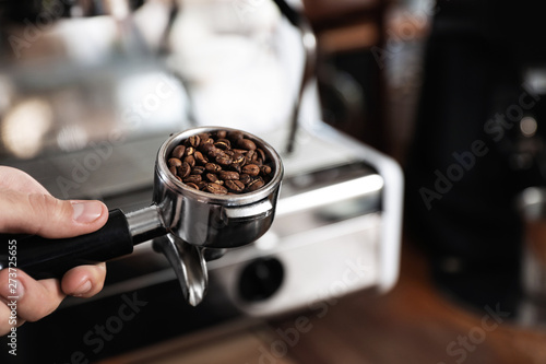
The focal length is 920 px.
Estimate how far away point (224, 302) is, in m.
0.721
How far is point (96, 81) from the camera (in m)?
0.773
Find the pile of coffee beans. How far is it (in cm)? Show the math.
Location: (221, 163)
Edges: (168, 157), (272, 168)
Span in pixels = √((272 − 168)² + (168 − 157)²) = 105 px
Physical span ≈ 6.4 cm
Distance from the camera = focal length × physical span ÷ span in pixels = 920 × 6.4 ÷ 105 = 56.1 cm
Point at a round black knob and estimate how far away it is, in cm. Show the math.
Location: (261, 279)
Edges: (241, 296), (280, 261)
Span in pixels = √((280 − 241)² + (296 − 261)²) = 52 px
Physical span ≈ 4.1 cm
Distance from the camera = focal length × physical span ÷ span in pixels = 920 × 4.1 ÷ 52 = 72.5 cm
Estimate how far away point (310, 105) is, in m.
0.845
